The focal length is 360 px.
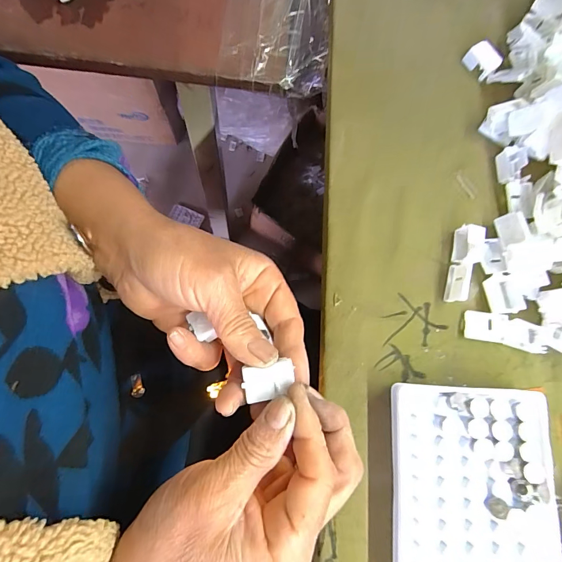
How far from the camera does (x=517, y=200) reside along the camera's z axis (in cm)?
27.3

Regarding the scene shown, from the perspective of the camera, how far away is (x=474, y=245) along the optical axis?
25.0cm

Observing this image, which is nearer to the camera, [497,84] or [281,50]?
[497,84]

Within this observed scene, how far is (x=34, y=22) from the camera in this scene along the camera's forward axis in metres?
0.327

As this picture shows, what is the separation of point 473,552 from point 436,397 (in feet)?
0.289

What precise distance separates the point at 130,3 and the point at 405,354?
39.4 centimetres

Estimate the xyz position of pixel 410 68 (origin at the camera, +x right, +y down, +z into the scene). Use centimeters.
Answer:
(10.5, -17.3, 29.5)

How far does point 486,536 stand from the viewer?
8.37 inches

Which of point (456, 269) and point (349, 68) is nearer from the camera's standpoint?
point (456, 269)

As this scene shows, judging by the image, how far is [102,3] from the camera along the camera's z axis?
336 millimetres

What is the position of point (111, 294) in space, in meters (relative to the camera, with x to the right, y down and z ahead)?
(-0.140, 0.011, 0.299)

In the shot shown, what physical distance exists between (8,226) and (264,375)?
14.6cm

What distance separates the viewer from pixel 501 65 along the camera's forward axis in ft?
0.979

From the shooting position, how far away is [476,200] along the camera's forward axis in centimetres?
27.6

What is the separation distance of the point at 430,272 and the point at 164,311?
18.5 cm

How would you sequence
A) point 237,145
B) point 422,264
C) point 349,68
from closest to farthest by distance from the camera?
point 422,264
point 349,68
point 237,145

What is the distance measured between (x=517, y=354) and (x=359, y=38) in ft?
0.922

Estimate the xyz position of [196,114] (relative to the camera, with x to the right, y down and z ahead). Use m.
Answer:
(-0.111, -0.220, 0.478)

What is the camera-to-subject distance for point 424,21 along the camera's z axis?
30.9 cm

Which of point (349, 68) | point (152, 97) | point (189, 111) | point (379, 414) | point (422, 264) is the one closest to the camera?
point (379, 414)

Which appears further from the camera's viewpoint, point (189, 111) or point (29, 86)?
point (189, 111)

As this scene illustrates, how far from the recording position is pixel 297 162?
3.301 feet

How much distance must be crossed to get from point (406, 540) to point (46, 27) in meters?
0.489
